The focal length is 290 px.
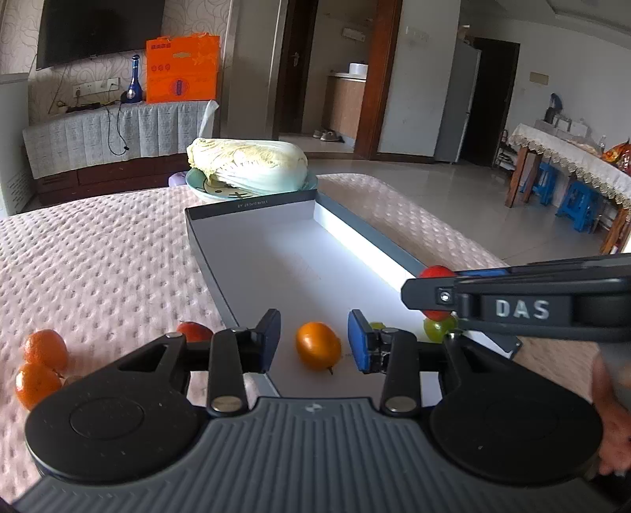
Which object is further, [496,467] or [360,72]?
[360,72]

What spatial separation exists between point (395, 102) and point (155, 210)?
2.59 m

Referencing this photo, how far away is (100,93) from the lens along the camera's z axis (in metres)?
1.36

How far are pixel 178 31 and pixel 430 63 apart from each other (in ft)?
7.38

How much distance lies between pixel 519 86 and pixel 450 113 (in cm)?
163.3

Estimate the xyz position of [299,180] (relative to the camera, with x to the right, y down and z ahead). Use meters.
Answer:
(-0.022, -0.098, 0.420)

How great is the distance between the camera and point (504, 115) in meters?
3.22

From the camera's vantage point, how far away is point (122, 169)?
137.4cm

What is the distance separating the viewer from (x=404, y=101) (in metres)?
2.44

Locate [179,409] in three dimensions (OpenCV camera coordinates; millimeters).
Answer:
(-30, 36, 53)

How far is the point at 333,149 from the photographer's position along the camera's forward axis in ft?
9.37

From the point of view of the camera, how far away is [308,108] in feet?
10.81

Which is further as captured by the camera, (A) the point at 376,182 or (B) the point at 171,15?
(B) the point at 171,15

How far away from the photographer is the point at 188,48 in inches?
46.26

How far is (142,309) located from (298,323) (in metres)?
0.14

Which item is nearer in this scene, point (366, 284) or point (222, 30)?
point (366, 284)

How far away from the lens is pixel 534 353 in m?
0.22

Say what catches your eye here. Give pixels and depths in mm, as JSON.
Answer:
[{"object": "small red fruit", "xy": [193, 330], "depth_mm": 183}, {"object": "grey box", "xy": [252, 213], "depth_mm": 345}, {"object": "cabbage", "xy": [249, 166], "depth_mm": 397}, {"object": "pink cloth", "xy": [99, 253], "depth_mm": 274}, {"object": "orange", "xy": [318, 350], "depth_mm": 190}]
